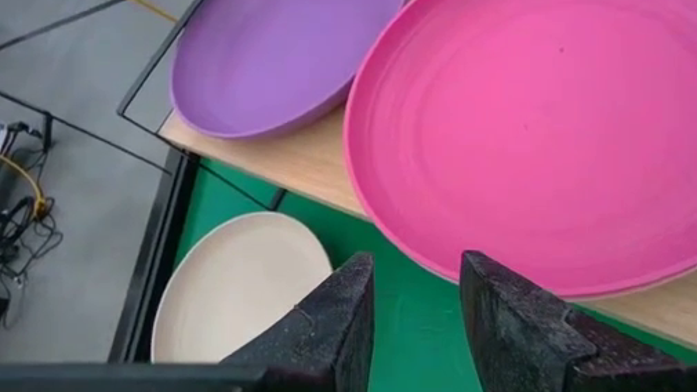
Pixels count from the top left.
> Please tell me the depth of pixel (580, 242) as seen from the camera. In centimetres, please.
approx. 18.1cm
> I'd like the distance from the camera to pixel (475, 169). In centimetres, please.
approx. 22.6cm
> Compute the depth of pixel (588, 148) in camera coordinates. In centimetres, please.
approx. 20.4cm
> quick check: pixel (89, 13) or pixel (540, 187) closer to cam?
pixel (540, 187)
